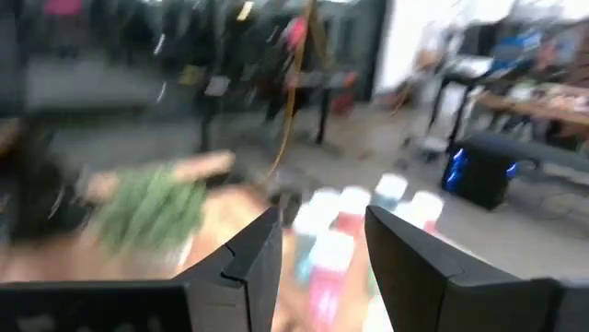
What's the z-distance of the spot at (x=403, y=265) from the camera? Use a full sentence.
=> Along the camera's viewing axis, the spot at (x=403, y=265) is 0.08 metres out.
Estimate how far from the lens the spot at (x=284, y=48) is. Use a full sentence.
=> Seen from the camera, the spot at (x=284, y=48) lies at a depth of 2.43 metres.
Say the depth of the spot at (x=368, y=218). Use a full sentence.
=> The z-distance from the camera to the spot at (x=368, y=218) is 0.10 metres.
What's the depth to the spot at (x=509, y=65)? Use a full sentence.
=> Looking through the camera, the spot at (x=509, y=65) is about 3.09 metres away.
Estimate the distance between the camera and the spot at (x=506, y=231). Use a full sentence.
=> The spot at (x=506, y=231) has a depth from the camera of 2.19 metres.
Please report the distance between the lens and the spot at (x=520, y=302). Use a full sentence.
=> The range from the camera to the spot at (x=520, y=302) is 0.04 metres.
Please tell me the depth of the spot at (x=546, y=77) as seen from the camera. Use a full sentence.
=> Looking through the camera, the spot at (x=546, y=77) is about 2.87 metres away.
